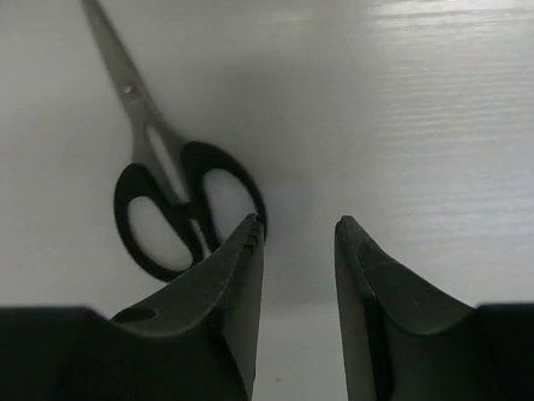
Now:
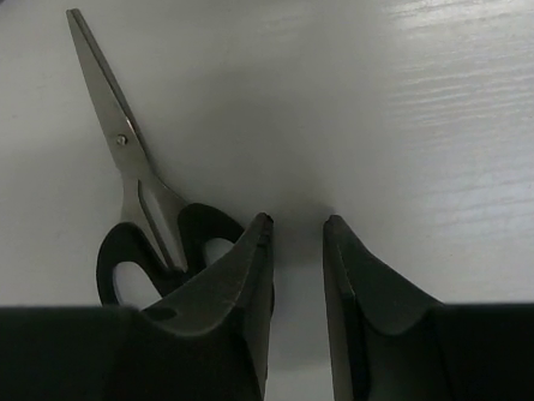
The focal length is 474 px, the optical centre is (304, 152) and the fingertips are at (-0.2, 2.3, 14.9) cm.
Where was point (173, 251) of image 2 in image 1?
[179, 188]
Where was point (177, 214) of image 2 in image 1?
[180, 153]
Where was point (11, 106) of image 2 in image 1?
[33, 53]
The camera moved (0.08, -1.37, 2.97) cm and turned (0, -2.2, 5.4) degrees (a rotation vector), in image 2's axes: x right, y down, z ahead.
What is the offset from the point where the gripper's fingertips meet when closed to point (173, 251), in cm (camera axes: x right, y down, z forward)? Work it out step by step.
In image 1: (179, 188)
Lens distortion: small
With the camera's turn undone = (179, 188) rotated by (0, 2.2, -5.4) degrees = (202, 198)
Disparity in y = 198 - 251 = -53 px
Pixels from centre = 198 - 152 = 46 px
Depth = (focal length · move down - pixels from centre · move ahead) / disparity = (474 · (-1.37) - 46 · 2.97) / (-53) = (-649.38 - 136.62) / (-53) = -786 / (-53) = 14.8 cm
Right of the camera = (x - centre x) · depth / focal length = (173 - 304) · 14.8 / 474 = -4.1 cm
Down from the camera = (y - centre y) · depth / focal length = (251 - 152) · 14.8 / 474 = 3.1 cm
From the fingertips = (right, down, depth) - fingertips = (-4.1, 3.1, 14.8) - (-0.2, 2.3, 14.9) = (-3.9, 0.8, -0.1) cm
Between the fingers? maybe
